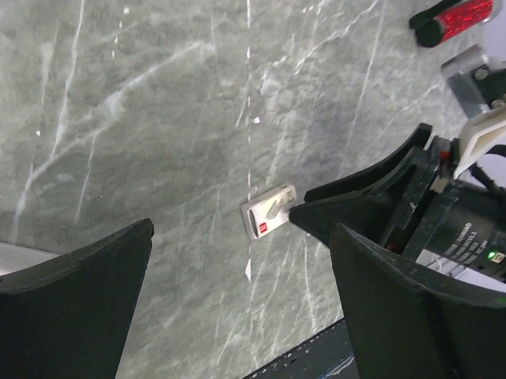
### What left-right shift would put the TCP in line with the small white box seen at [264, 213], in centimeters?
Right: 1.6 cm

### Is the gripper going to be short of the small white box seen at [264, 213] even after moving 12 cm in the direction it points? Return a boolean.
False

